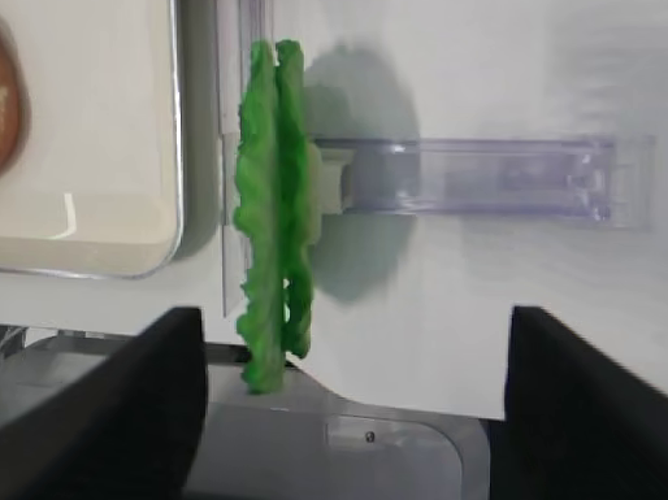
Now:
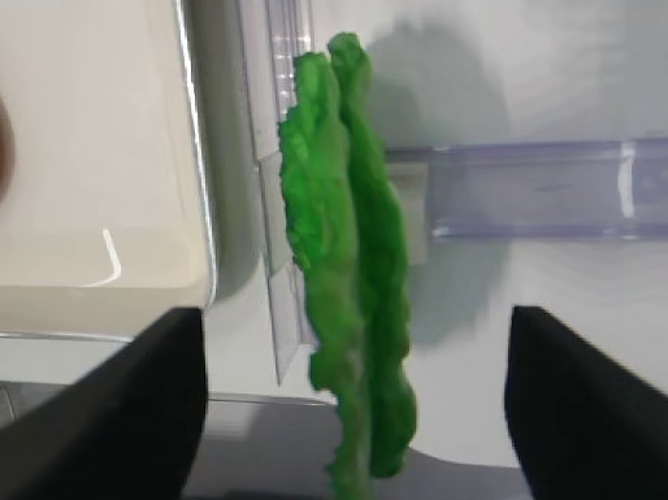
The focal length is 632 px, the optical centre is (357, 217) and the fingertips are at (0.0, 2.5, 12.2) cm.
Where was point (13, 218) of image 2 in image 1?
[23, 177]
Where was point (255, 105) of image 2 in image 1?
[223, 95]
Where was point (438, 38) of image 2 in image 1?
[365, 57]
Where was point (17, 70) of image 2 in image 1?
[41, 61]
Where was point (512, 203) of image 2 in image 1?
[417, 186]
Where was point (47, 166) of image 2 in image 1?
[55, 138]
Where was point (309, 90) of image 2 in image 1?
[253, 62]
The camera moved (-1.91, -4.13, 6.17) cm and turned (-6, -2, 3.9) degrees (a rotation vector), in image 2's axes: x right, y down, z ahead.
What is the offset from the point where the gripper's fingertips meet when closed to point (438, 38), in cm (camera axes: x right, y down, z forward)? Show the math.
In image 1: (365, 57)
Lens distortion: small
With the camera's turn undone = (365, 57) rotated by (6, 2, -3.9) degrees = (374, -17)
Shift in x = 374 − 438 = -64 px
Pixels from centre = 374 − 357 = 17 px
Depth = (focal length × move right − pixels from centre × move ahead) / shift = (632 × (-1.91) − 17 × 6.17) / (-64) = (-1207.12 − 104.89) / (-64) = -1312.01 / (-64) = 20.5 cm
Right of the camera = (x − centre x) × depth / focal length = (438 − 357) × 20.5 / 632 = 2.6 cm
Down from the camera = (y − centre y) × depth / focal length = (38 − 217) × 20.5 / 632 = -5.8 cm
Offset = (right, down, depth) − fingertips = (2.6, -5.8, 20.5) − (0.0, 2.5, 12.2) = (2.6, -8.3, 8.3) cm
Between the fingers? no
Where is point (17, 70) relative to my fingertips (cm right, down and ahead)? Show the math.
In image 1: (41, 61)
Lens distortion: small
With the camera's turn undone = (41, 61) rotated by (6, 2, -3.9) degrees = (47, 14)
Shift in y = 14 − 70 = -56 px
Pixels from centre = 14 − 217 = -203 px
Depth = (focal length × move down − pixels from centre × move ahead) / shift = (632 × (-4.13) − (-203) × 6.17) / (-56) = (-2610.16 − (-1252.51)) / (-56) = -1357.65 / (-56) = 24.2 cm
Right of the camera ≈ -12.8 cm
Down from the camera ≈ -5.6 cm
Offset = (right, down, depth) − fingertips = (-12.8, -5.6, 24.2) − (0.0, 2.5, 12.2) = (-12.8, -8.1, 12.0) cm
Between the fingers? no
